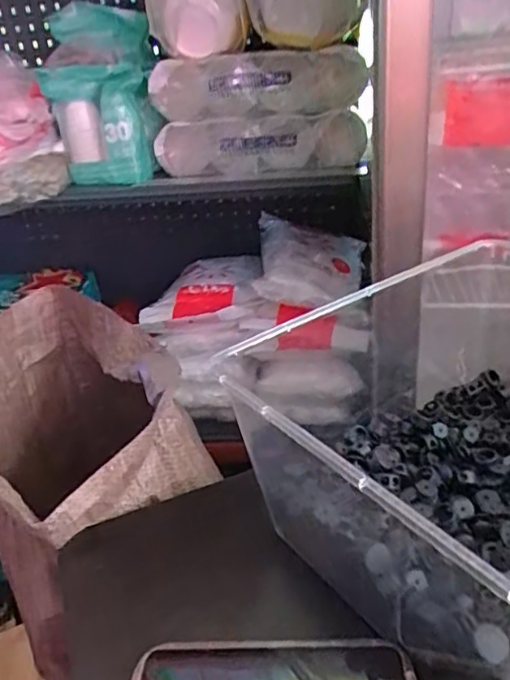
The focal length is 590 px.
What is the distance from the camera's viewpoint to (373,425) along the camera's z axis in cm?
47.8

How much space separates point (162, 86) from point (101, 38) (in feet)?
0.574

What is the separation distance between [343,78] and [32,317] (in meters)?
0.521

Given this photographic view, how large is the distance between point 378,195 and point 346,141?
27.6 cm

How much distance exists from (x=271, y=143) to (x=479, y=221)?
30.9cm

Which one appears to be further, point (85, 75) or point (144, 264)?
point (144, 264)

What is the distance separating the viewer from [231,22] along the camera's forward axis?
0.763 m

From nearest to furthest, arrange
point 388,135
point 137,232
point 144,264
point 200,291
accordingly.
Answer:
point 388,135 < point 200,291 < point 137,232 < point 144,264

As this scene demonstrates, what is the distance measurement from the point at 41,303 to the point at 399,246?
0.478 m

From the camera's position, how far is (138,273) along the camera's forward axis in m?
1.297

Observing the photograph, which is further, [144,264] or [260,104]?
[144,264]

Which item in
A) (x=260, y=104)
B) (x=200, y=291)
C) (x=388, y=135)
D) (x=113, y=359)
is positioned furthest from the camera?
(x=200, y=291)

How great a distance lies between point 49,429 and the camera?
82.5cm

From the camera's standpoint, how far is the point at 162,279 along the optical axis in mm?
1322

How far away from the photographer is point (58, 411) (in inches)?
32.73

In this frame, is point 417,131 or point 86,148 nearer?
point 417,131

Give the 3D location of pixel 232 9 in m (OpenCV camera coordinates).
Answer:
(-0.028, -0.420, 0.758)

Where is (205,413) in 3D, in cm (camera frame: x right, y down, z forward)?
(-8.4, 12.3, 98.9)

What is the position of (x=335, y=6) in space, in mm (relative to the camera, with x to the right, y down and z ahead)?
(100, -412, 737)

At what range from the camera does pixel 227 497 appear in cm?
48.0

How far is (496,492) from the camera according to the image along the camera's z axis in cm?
41.5

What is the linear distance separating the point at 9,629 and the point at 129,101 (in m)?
0.877

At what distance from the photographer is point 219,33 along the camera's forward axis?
0.748m
